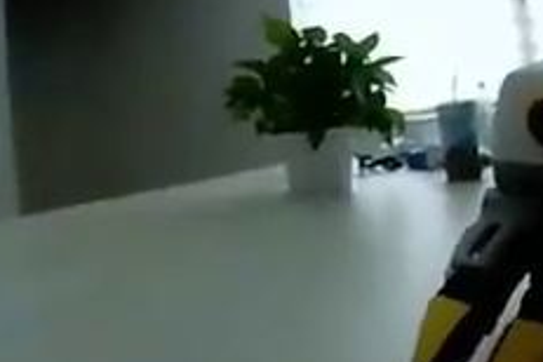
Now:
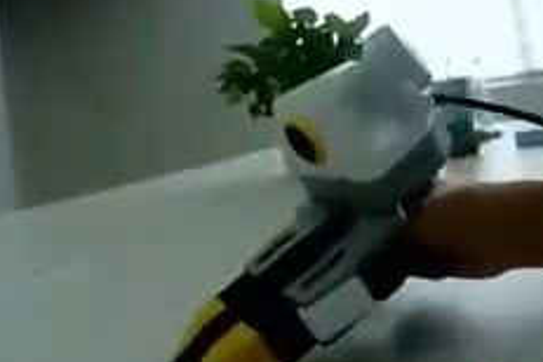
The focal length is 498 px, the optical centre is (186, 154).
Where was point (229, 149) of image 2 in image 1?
[232, 164]
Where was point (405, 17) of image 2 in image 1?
[410, 40]
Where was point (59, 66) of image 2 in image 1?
[66, 75]
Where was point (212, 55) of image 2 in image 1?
[220, 69]
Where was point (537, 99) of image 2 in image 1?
hidden
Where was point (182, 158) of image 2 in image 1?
[184, 172]
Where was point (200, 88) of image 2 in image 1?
[207, 102]
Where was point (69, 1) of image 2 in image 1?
[79, 9]
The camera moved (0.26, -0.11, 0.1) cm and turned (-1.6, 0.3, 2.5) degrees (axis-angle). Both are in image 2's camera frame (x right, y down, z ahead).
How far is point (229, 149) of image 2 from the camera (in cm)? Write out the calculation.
Same point in image 1: (232, 164)
Lens distortion: small
Corrected for the turn = (232, 164) rotated by (1.6, -0.3, -2.5) degrees = (229, 148)
Disparity in y = 148 - 149 = -1 px, too small to triangulate
Estimated depth: about 262.2 cm
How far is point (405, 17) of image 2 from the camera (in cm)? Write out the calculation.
Same point in image 1: (410, 40)
Lens distortion: too large to triangulate
Estimated depth: about 202.6 cm
